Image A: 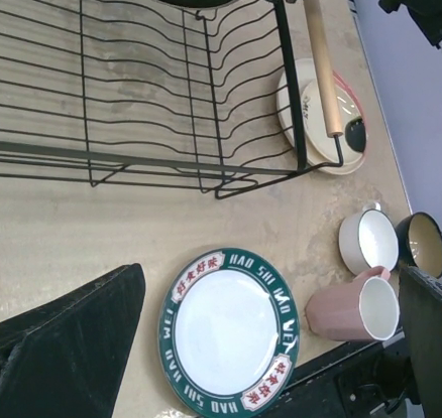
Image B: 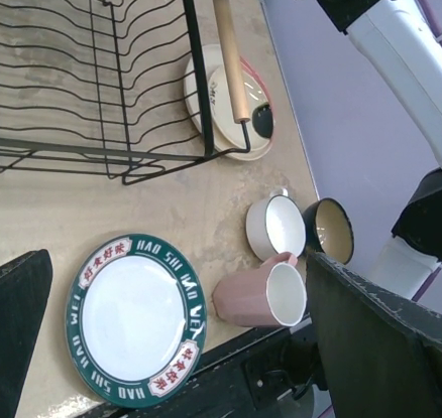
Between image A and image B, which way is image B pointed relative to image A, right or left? right
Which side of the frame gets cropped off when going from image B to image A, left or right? right
